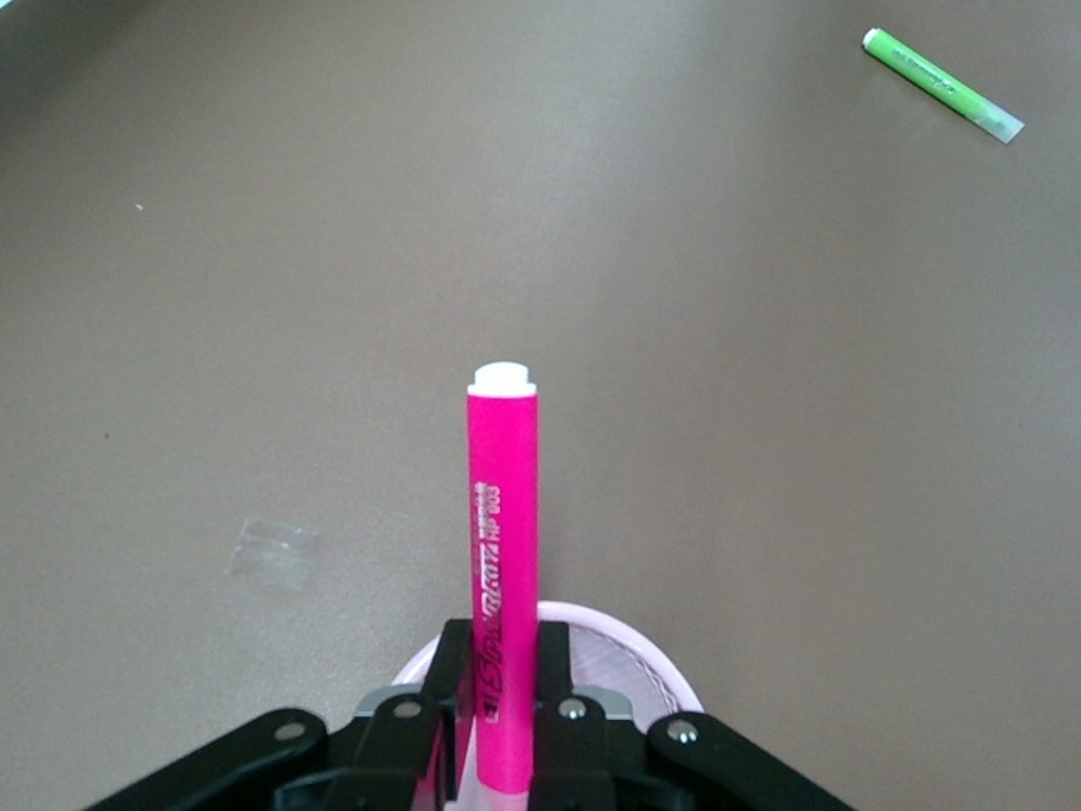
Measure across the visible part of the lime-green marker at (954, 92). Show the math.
True span ~ 12.9 cm
Endpoints: (867, 35), (1016, 134)
Span in the image = sqrt((1016 - 867)**2 + (134 - 35)**2) = 179 px
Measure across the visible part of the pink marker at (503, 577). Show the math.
True span ~ 1.4 cm
Endpoints: (473, 578), (537, 577)
Span in the image = sqrt((537 - 473)**2 + (578 - 577)**2) = 64 px
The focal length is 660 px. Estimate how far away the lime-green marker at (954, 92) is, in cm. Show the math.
Distance from the camera = focal length * true span / span in the image = 660 * 12.9 / 179 = 47.6 cm
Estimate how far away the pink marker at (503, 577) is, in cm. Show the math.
Distance from the camera = focal length * true span / span in the image = 660 * 1.4 / 64 = 14.4 cm
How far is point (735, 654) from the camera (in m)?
0.270
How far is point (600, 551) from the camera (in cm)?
28.1
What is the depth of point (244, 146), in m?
0.349
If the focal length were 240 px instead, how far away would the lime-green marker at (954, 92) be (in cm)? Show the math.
Distance from the camera = focal length * true span / span in the image = 240 * 12.9 / 179 = 17.3 cm
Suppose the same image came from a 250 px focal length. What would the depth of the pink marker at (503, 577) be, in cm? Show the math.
Distance from the camera = focal length * true span / span in the image = 250 * 1.4 / 64 = 5.5 cm
